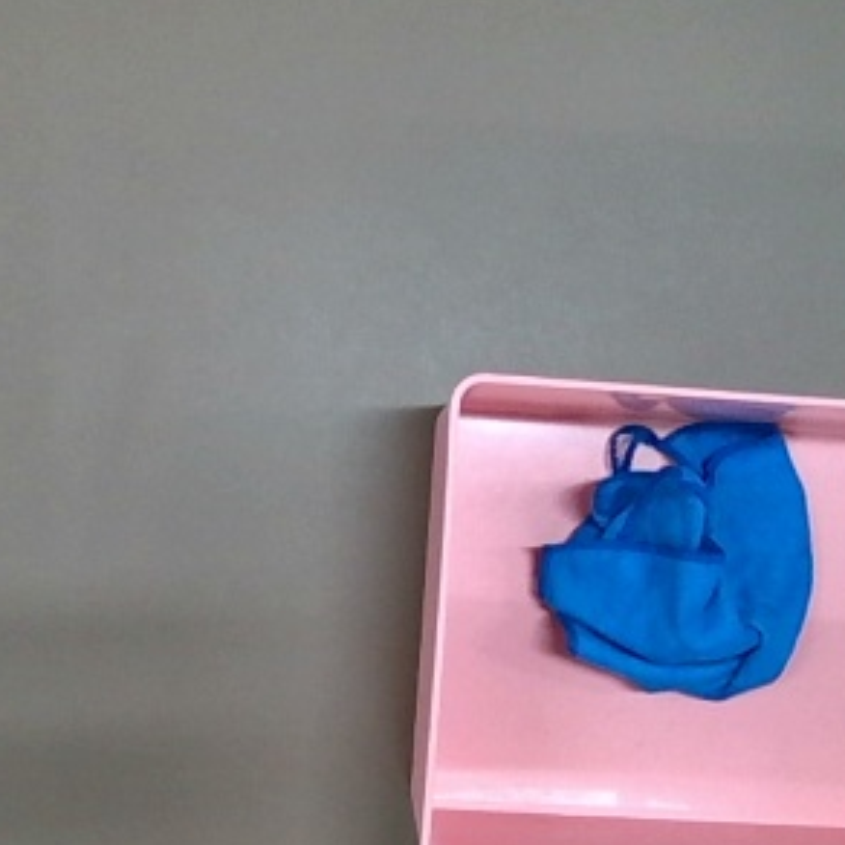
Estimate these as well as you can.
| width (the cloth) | 15 cm |
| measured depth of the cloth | 57 cm |
